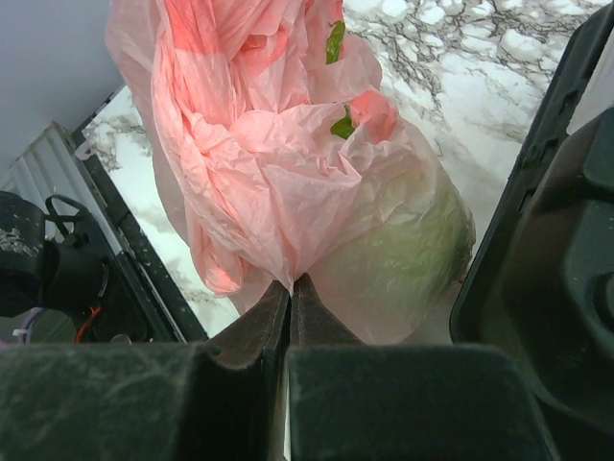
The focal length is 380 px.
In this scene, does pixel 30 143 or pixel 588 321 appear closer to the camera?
pixel 588 321

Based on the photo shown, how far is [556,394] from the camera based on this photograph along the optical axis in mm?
81

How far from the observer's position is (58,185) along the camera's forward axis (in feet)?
1.619

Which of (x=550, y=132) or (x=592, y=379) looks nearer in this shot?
(x=592, y=379)

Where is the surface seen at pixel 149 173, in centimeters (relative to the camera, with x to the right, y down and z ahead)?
(-18.5, -6.8, 43.2)

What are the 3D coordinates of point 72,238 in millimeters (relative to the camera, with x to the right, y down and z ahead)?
(-269, 7, 423)

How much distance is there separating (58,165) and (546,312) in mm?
593

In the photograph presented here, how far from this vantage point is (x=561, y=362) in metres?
0.076

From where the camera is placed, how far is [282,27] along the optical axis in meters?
0.150

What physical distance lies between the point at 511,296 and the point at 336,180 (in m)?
0.069

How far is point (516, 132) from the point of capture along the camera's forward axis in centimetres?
29.1

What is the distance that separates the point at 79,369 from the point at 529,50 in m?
0.380

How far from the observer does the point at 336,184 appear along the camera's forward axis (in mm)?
133

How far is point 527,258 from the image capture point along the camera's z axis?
3.49 inches

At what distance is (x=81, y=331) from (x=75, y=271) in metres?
0.069

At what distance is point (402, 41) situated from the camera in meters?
0.361

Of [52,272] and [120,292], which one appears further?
[120,292]
